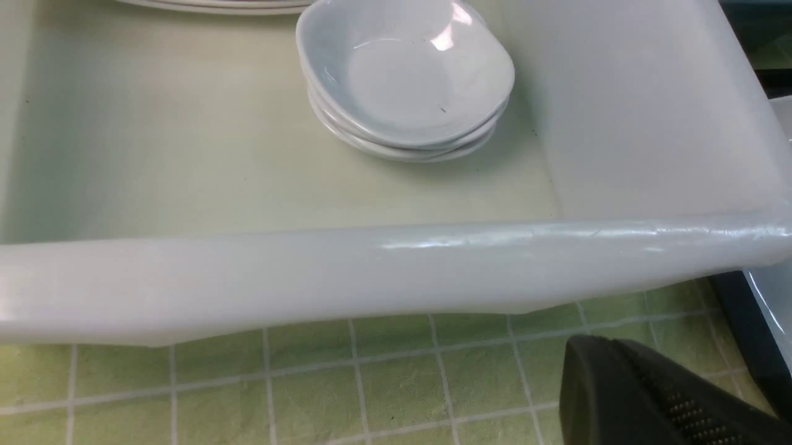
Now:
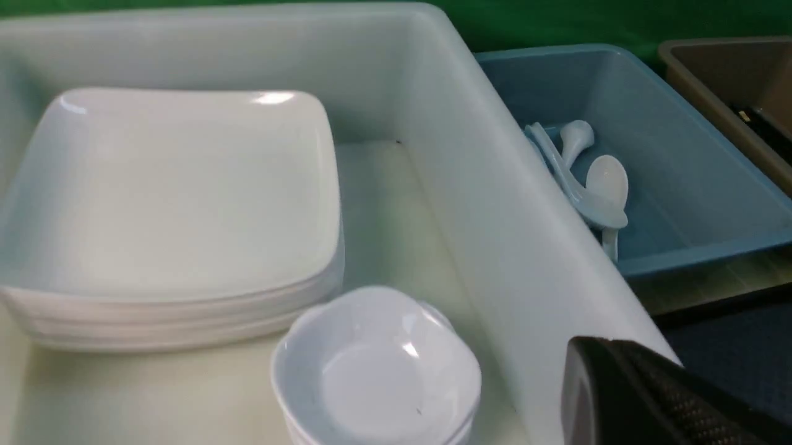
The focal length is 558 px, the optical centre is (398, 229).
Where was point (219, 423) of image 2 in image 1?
[237, 94]
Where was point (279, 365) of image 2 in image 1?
[305, 31]
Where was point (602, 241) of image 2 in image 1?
out of view
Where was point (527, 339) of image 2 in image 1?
[567, 54]
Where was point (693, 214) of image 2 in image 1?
out of view
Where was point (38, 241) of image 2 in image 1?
out of view
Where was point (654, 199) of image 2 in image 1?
out of view
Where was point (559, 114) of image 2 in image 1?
out of view
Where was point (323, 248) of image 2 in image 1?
out of view
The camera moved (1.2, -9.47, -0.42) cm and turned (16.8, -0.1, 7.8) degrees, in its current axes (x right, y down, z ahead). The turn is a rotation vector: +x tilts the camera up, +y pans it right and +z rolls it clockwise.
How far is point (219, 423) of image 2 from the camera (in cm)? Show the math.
In image 1: (237, 94)
Lens distortion: small
Without the rotation = (237, 94) rotated by (-16.8, 0.1, -7.8) degrees = (236, 282)
Parallax in y = 282 - 423 = -141 px
Pixels from centre = 282 - 229 = 53 px
Depth = (focal length × move down - pixels from centre × move ahead) / parallax = (558 × (-9.47) - 53 × (-0.42)) / (-141) = (-5284.26 - (-22.26)) / (-141) = -5262 / (-141) = 37.3 cm
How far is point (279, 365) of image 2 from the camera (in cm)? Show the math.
In image 1: (305, 31)
Lens distortion: small
Without the rotation = (305, 31) rotated by (-16.8, 0.1, -7.8) degrees = (297, 215)
Parallax in y = 215 - 365 = -150 px
Pixels from centre = 215 - 229 = -14 px
Depth = (focal length × move down - pixels from centre × move ahead) / parallax = (558 × (-9.47) - (-14) × (-0.42)) / (-150) = (-5284.26 - 5.88) / (-150) = -5290.14 / (-150) = 35.3 cm
